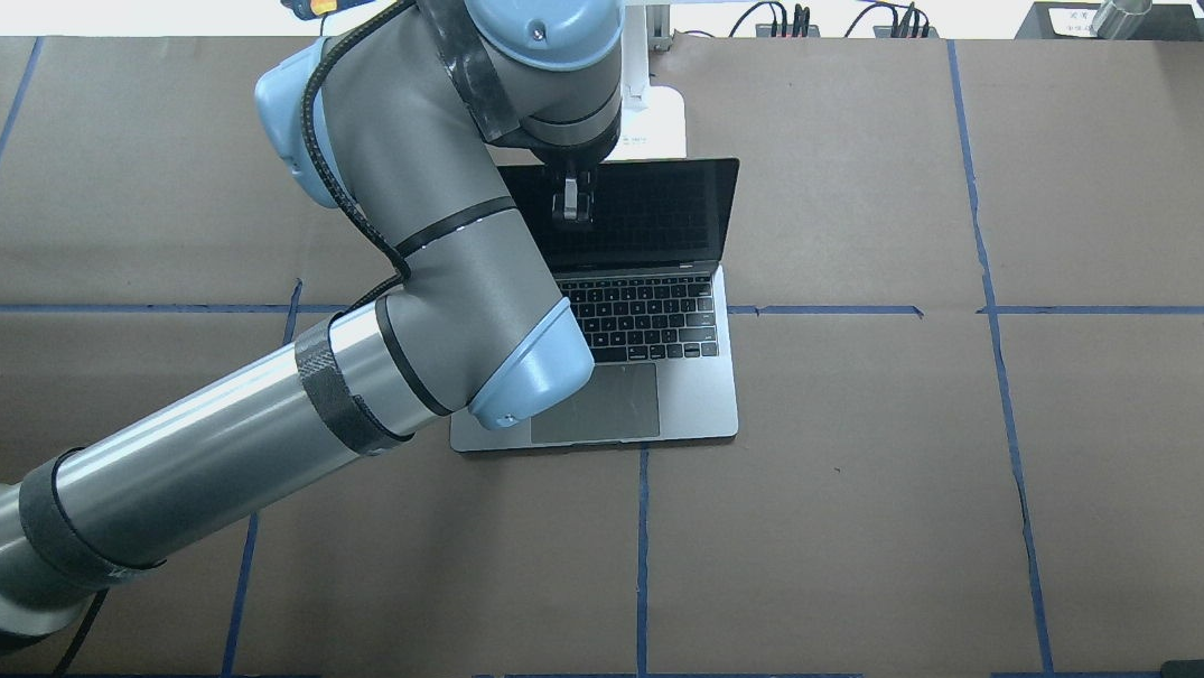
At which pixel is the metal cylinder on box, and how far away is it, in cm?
(1113, 19), 107.6 cm
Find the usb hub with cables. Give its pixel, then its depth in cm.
(800, 15), 113.4 cm
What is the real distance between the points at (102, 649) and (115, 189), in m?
0.541
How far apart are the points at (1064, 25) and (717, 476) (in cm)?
82.5
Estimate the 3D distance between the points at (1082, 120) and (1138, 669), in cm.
66.0
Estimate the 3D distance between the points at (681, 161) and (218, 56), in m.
0.631
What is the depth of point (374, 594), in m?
0.786
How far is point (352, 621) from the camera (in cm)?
77.0
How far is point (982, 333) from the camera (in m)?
0.891
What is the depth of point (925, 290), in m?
0.910
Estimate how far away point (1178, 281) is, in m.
0.917
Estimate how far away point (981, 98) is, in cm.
101.2
